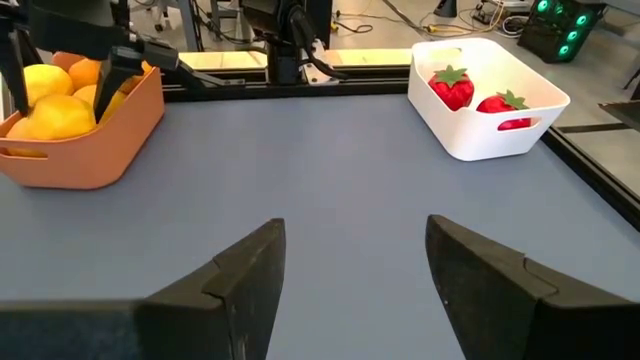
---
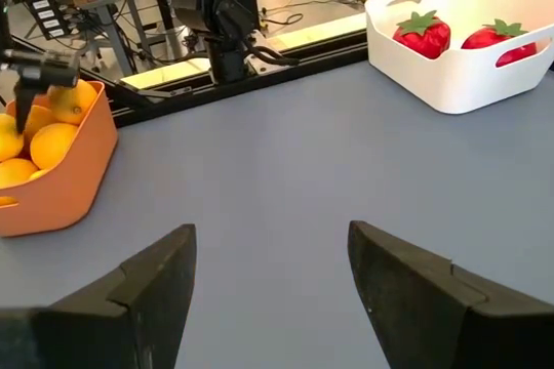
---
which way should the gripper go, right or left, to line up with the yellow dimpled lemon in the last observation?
Left.

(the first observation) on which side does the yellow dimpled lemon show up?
Left.

